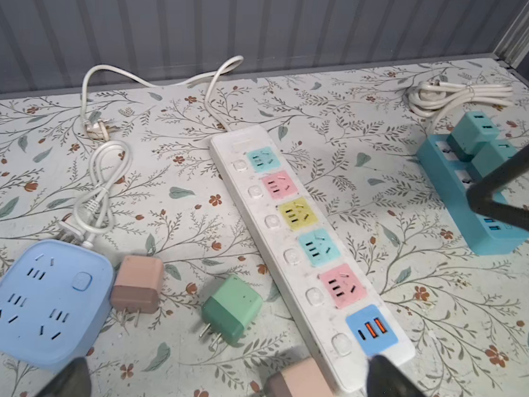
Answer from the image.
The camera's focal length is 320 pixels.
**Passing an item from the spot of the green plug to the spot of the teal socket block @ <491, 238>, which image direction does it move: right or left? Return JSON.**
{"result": "right"}

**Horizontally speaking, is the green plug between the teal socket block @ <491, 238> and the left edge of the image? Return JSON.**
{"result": "yes"}

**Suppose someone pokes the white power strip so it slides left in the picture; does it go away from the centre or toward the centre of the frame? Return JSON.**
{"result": "toward the centre"}

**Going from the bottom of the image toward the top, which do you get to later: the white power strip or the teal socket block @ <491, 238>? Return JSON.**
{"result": "the teal socket block"}

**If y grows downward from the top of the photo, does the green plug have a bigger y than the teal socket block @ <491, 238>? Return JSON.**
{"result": "yes"}

